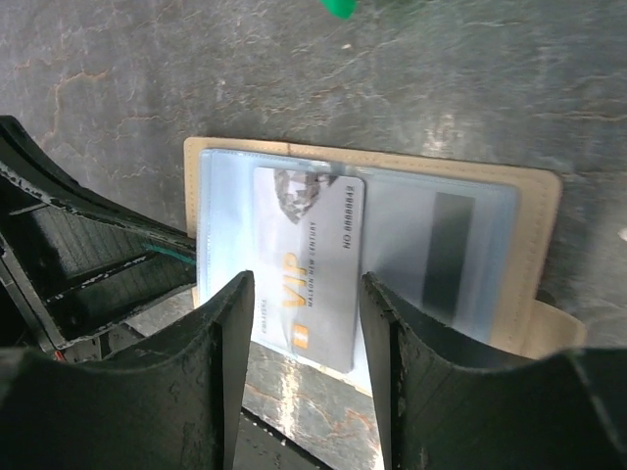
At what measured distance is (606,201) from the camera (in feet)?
0.355

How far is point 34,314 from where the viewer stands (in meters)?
0.161

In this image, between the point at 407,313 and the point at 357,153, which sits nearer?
the point at 407,313

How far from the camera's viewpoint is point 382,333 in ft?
0.345

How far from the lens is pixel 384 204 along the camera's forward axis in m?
0.147

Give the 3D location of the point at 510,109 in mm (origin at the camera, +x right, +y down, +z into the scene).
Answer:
(62, -39, 118)

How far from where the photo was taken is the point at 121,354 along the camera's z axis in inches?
3.02

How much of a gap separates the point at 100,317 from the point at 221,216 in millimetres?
74

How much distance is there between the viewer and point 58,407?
4.0 cm

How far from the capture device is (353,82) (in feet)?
0.482

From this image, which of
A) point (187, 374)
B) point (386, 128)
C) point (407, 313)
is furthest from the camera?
point (386, 128)

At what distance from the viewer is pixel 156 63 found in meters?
0.215

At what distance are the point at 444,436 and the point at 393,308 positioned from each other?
0.044 m

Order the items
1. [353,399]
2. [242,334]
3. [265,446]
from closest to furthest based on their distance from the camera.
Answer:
[242,334], [353,399], [265,446]

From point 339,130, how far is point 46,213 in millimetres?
130

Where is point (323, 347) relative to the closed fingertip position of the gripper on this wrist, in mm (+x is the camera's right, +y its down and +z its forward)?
(7, 32, 21)

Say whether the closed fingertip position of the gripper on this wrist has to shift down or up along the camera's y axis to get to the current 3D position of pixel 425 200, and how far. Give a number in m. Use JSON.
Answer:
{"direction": "up", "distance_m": 0.031}

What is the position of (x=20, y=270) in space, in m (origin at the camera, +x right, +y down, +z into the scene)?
(-0.118, 0.014, 0.154)

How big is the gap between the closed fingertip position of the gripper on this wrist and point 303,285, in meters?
0.021

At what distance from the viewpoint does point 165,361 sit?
68mm

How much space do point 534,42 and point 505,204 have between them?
4.8 centimetres

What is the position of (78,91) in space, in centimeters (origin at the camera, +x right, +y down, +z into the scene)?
(-16.8, -10.4, 27.3)

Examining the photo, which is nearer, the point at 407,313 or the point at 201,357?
the point at 201,357

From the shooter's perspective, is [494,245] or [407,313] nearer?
[407,313]

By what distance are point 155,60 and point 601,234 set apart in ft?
0.736

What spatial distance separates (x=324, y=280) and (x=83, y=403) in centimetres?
12.3

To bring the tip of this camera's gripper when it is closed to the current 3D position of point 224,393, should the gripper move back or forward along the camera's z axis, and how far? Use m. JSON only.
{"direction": "back", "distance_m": 0.051}
